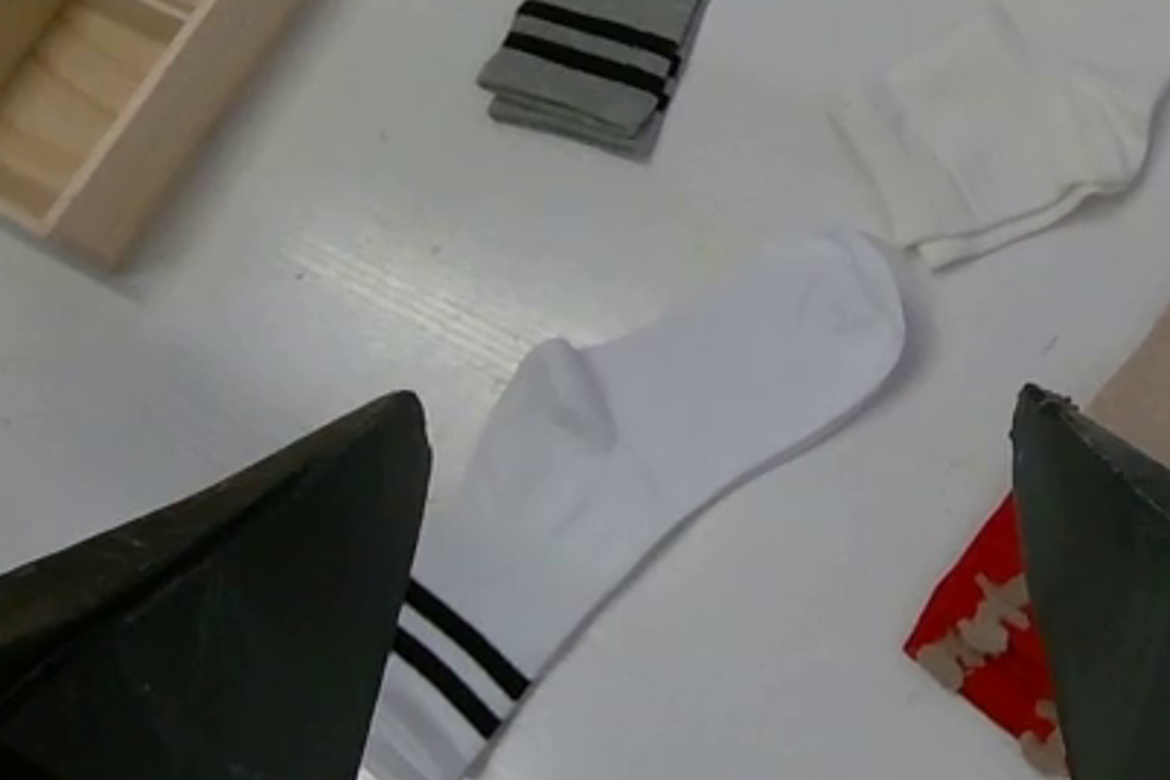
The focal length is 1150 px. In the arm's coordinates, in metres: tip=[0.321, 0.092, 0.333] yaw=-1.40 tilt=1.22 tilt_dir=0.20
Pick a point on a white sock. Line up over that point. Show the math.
White sock: at (985, 138)
Where the gripper would land: (814, 605)
Error right in the image ≈ 0.079 m
Error up in the image ≈ 0.197 m
Image right, in the arm's axes = (cos(yaw), sin(yaw)) = (cos(-1.40), sin(-1.40)) = (0.170, -0.985)
Image up, in the arm's axes = (-sin(yaw), cos(yaw)) = (0.985, 0.170)
Move = error right × image right + error up × image up = 0.079 × (0.170, -0.985) + 0.197 × (0.985, 0.170) = (0.207, -0.044) m
Target = tip + move = (0.321, 0.092) + (0.207, -0.044) = (0.528, 0.048) m
Length of the move = √(0.207² + (-0.044)²) = 0.212 m
Lined up before moving (within 0.02 m)? 0.212 ≥ 0.02, so no
